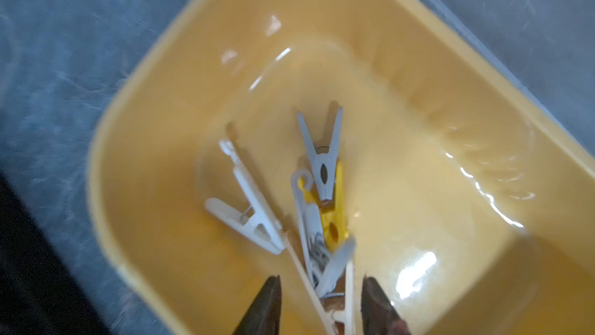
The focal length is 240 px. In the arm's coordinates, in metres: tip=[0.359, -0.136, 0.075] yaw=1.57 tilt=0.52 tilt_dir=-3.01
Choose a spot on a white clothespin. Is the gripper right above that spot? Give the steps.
White clothespin: pixel (350, 307)
Going straight down, the gripper lands at: (332, 246)
Gap right in the picture ≈ 0.011 m
Gap up in the picture ≈ -0.036 m
Picture right, in the arm's axes = (cos(yaw), sin(yaw)) = (cos(1.57), sin(1.57)) = (0.001, 1.000)
Picture up, in the arm's axes = (-sin(yaw), cos(yaw)) = (-1.000, 0.001)
Move = gap right · picture right + gap up · picture up = 0.011 · (0.001, 1.000) + (-0.036) · (-1.000, 0.001) = (0.036, 0.011) m
New position = tip + move = (0.359, -0.136) + (0.036, 0.011) = (0.395, -0.125) m
Length of the move = √(0.036² + 0.011²) = 0.038 m
Lined up (within 0.02 m)? 0.038 ≥ 0.02, so no
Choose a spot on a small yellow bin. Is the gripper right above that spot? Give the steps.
Small yellow bin: pixel (401, 88)
Going straight down, the gripper lands at: (332, 246)
Gap right in the picture ≈ 0.042 m
Gap up in the picture ≈ 0.091 m
Picture right, in the arm's axes = (cos(yaw), sin(yaw)) = (cos(1.57), sin(1.57)) = (0.001, 1.000)
Picture up, in the arm's axes = (-sin(yaw), cos(yaw)) = (-1.000, 0.001)
Move = gap right · picture right + gap up · picture up = 0.042 · (0.001, 1.000) + 0.091 · (-1.000, 0.001) = (-0.091, 0.042) m
New position = tip + move = (0.359, -0.136) + (-0.091, 0.042) = (0.268, -0.094) m
Length of the move = √((-0.091)² + 0.042²) = 0.100 m
Lined up (within 0.02 m)? 0.100 ≥ 0.02, so no
